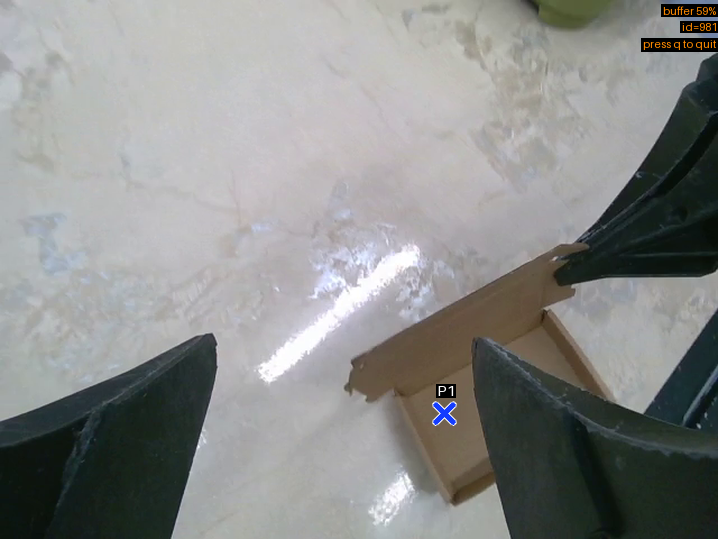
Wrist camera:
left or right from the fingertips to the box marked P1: right
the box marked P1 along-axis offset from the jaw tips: 6.3cm
